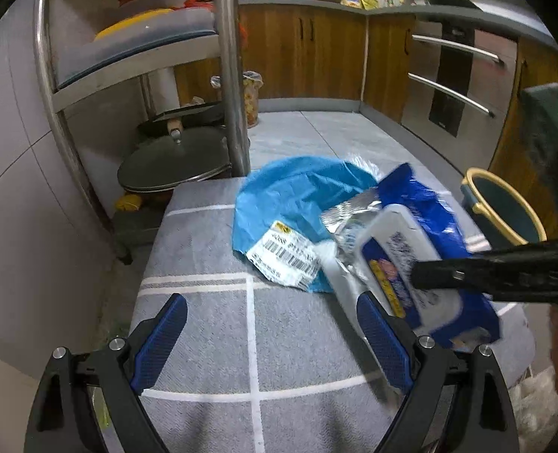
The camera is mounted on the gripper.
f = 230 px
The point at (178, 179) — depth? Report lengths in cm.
38.5 centimeters
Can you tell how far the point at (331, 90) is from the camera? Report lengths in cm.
130.8 centimeters
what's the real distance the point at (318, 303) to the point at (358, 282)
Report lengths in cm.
5.4 centimeters
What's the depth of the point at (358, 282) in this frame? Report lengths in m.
0.180 meters
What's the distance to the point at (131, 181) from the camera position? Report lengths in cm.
39.4 centimeters
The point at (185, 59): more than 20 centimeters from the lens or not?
yes
